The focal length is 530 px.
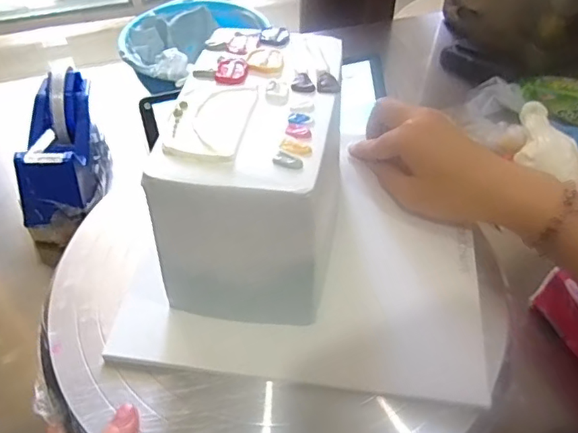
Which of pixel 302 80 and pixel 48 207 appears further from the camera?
pixel 48 207

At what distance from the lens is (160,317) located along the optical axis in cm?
31.7

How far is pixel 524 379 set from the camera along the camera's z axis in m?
0.481

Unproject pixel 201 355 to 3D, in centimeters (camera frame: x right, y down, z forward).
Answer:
(-5.0, 8.0, 30.4)

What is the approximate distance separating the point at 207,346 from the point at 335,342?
0.244 ft

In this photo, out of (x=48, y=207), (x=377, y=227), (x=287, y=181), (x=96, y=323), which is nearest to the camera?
(x=287, y=181)

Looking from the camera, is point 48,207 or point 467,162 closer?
point 467,162

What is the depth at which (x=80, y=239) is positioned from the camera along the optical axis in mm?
365

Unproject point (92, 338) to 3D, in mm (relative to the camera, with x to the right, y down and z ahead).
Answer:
(-117, 73, 316)

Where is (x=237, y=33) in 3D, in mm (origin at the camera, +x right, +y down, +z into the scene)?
(-32, -113, 328)

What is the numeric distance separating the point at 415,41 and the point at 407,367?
0.603 m

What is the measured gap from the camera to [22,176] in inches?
18.61

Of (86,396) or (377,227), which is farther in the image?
(377,227)

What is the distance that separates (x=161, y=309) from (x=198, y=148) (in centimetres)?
11.8

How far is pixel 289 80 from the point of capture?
290 mm

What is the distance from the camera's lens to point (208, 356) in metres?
0.303

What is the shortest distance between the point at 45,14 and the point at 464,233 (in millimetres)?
2479

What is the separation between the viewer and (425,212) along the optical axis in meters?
0.351

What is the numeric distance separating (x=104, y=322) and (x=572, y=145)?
475mm

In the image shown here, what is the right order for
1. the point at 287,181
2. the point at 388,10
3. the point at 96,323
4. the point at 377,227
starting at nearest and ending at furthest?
the point at 287,181, the point at 96,323, the point at 377,227, the point at 388,10

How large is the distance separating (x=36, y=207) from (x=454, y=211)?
0.376 m

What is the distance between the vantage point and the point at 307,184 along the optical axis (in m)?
0.239

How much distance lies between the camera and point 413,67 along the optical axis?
0.786 m
